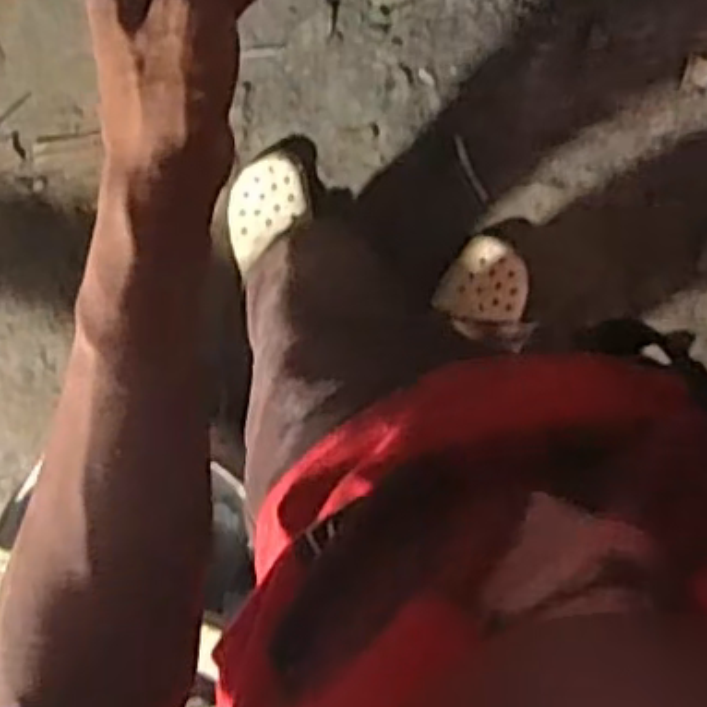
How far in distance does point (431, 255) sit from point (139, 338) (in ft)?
3.179

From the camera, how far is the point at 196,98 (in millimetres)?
393

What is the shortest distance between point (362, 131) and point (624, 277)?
0.388m

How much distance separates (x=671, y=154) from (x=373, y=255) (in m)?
0.403

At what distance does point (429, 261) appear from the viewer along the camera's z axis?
1349 mm

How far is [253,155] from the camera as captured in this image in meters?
1.321

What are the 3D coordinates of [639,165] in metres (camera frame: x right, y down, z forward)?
(0.366, -0.246, 1.348)

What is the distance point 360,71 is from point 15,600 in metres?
1.009

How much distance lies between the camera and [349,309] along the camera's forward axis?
134.9 centimetres

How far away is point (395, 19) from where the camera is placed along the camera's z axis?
1.262m

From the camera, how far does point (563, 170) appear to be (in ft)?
4.409

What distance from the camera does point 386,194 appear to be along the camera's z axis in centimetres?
133.0

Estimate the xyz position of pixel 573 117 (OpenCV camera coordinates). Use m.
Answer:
(0.279, -0.305, 1.329)

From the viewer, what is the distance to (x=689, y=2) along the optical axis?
130.6 cm

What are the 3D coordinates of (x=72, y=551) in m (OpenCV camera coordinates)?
(-0.108, 0.075, 0.397)

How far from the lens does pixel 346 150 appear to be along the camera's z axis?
4.317ft

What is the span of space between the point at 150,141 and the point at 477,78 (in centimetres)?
97.2
